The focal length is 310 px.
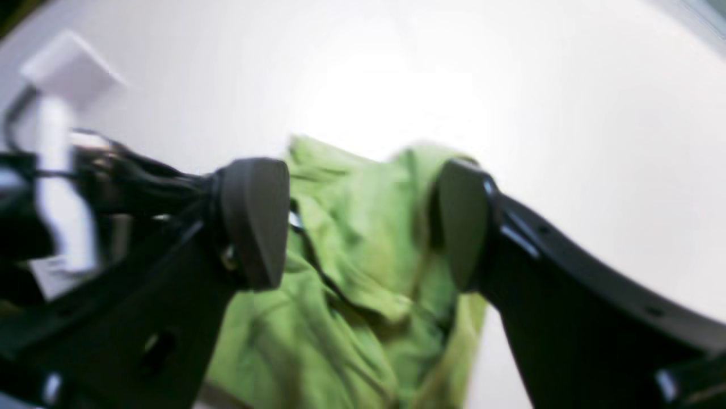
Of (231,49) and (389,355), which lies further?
(231,49)

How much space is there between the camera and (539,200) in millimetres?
254

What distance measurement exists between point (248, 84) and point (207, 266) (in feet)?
0.89

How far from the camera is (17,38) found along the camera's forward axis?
333mm

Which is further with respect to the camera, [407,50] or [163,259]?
[407,50]

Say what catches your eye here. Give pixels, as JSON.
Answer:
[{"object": "bunched shirt", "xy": [363, 273]}]

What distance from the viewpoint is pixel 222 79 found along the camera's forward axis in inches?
12.04

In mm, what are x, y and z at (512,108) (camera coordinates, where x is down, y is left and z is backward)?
(-91, -140, -292)

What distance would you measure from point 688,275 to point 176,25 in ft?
1.71

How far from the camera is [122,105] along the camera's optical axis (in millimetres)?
294

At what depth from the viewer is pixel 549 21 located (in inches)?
13.29

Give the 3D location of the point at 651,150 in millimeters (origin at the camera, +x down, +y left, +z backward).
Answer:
(-48, -258, -275)

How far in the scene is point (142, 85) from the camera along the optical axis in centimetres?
30.3

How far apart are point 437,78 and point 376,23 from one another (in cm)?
9.7

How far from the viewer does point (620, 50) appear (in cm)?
32.1

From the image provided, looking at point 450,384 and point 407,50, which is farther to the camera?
point 407,50

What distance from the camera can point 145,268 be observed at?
2.44 inches

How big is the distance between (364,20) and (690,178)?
0.34 m
